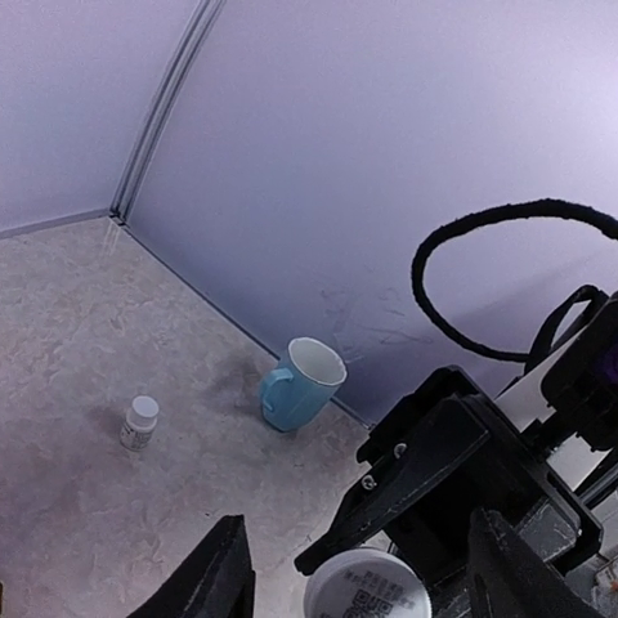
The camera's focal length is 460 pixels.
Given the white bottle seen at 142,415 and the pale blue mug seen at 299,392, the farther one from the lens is the pale blue mug.
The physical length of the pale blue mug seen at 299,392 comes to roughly 5 inches.
